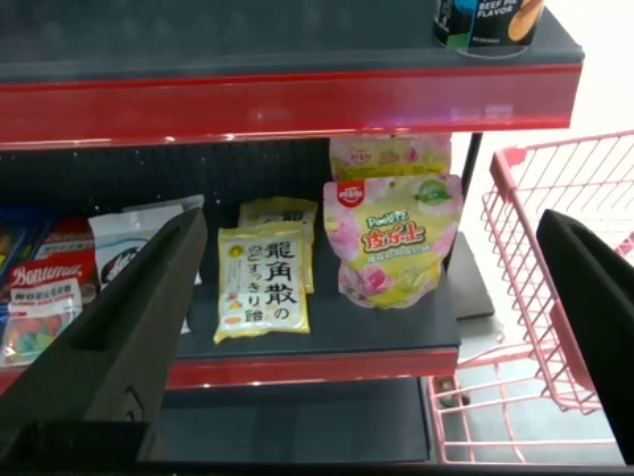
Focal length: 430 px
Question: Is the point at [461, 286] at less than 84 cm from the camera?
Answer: no

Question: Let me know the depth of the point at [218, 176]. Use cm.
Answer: 73.3 cm

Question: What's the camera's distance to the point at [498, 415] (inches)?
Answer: 40.4 in

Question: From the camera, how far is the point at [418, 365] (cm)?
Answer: 60.8 cm

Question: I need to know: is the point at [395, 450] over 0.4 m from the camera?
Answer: yes

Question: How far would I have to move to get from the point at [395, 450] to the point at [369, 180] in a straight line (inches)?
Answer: 24.6 in

